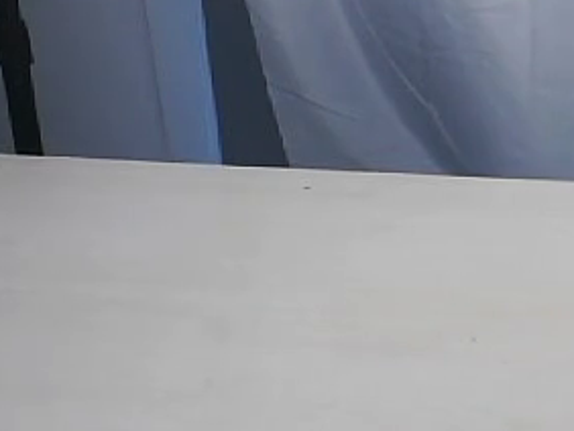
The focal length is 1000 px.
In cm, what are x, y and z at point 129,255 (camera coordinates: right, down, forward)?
(-9.4, 2.4, 62.3)

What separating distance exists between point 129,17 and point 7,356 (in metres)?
0.664

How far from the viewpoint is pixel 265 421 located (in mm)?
461

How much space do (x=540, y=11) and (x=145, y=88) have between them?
0.516 meters

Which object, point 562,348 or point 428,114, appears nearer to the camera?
point 562,348

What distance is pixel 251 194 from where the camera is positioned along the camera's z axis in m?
0.696

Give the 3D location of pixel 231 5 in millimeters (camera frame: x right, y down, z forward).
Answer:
(-53, -207, 1013)

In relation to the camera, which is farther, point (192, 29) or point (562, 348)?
point (192, 29)

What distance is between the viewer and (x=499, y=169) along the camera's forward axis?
0.907 m

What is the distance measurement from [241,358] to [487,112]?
455 mm

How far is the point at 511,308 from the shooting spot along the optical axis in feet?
1.747

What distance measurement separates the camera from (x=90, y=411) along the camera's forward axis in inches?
18.93

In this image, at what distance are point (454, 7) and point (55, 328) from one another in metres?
0.463

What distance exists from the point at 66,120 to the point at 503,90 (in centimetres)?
55.1

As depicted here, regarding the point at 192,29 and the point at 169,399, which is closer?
the point at 169,399

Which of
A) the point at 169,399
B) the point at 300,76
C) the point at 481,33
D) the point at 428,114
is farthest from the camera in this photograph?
the point at 300,76

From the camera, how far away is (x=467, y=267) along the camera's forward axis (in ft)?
1.897

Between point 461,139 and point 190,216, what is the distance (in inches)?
13.49

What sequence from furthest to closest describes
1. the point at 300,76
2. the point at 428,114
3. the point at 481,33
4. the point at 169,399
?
the point at 300,76 > the point at 428,114 > the point at 481,33 > the point at 169,399

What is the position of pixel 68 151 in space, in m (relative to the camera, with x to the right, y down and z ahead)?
(-0.251, -0.073, 1.212)

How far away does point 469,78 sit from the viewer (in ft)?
2.872

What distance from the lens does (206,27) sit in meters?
1.051

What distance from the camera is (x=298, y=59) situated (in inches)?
39.04
